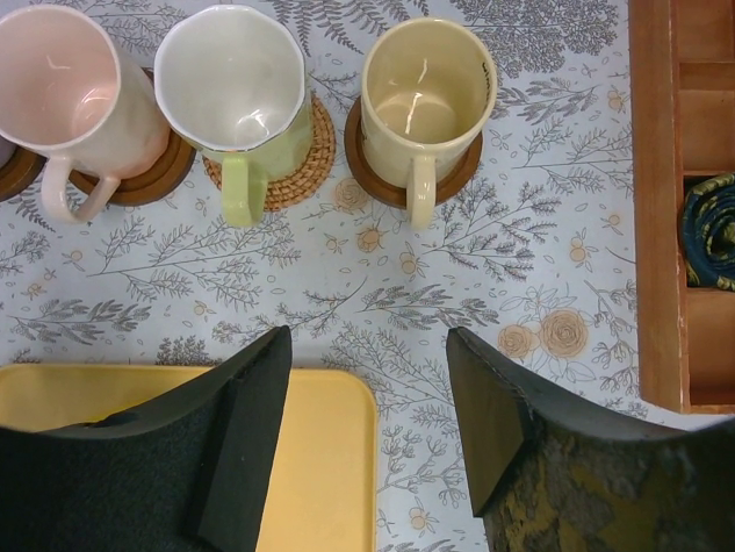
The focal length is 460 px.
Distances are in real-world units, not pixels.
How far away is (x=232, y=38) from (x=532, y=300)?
283 millimetres

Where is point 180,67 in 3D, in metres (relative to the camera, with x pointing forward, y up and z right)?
(0.261, 0.119, -0.107)

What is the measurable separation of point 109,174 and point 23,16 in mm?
100

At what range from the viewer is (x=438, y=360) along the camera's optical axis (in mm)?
361

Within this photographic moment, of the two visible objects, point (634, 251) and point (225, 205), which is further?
point (634, 251)

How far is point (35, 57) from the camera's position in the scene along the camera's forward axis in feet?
0.964

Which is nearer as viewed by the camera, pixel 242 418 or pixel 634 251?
pixel 242 418

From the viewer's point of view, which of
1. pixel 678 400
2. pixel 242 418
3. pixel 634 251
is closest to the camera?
pixel 242 418

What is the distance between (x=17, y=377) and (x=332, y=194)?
28.3cm

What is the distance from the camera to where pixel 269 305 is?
361 millimetres

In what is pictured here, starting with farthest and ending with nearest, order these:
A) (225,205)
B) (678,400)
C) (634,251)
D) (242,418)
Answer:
(634,251), (678,400), (225,205), (242,418)

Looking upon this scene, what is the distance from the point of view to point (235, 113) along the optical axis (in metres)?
0.343

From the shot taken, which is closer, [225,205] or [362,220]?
[225,205]

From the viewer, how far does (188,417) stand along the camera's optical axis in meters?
0.076

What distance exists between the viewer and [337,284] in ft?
1.191

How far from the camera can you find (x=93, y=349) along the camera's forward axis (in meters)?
0.357

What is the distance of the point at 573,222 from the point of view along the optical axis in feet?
1.211

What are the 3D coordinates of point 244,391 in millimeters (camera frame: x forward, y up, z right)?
(97, -25, -26)

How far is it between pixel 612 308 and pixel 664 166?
11.5 cm

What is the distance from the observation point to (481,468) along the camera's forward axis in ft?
0.354

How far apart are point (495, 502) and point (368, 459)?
0.273 metres

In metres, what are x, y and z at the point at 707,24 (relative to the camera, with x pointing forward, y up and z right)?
(0.377, 0.210, 0.285)

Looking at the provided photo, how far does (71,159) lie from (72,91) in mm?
90
